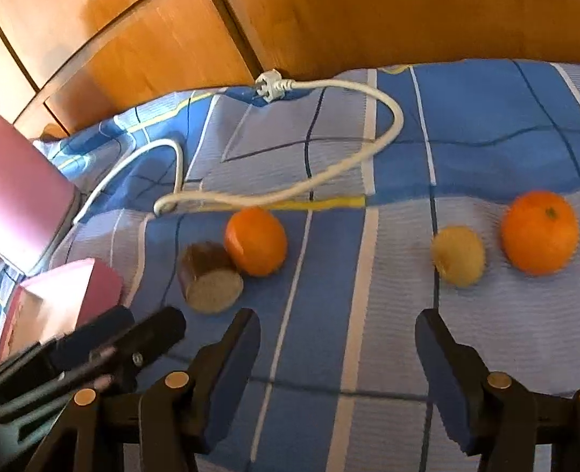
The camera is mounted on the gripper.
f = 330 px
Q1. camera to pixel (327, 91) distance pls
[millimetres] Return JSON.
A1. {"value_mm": 252}

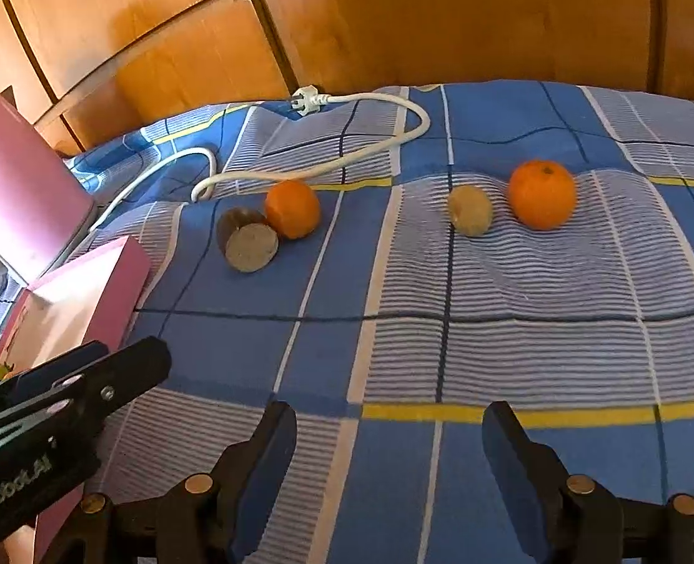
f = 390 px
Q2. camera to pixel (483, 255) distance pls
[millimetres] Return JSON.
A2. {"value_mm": 188}

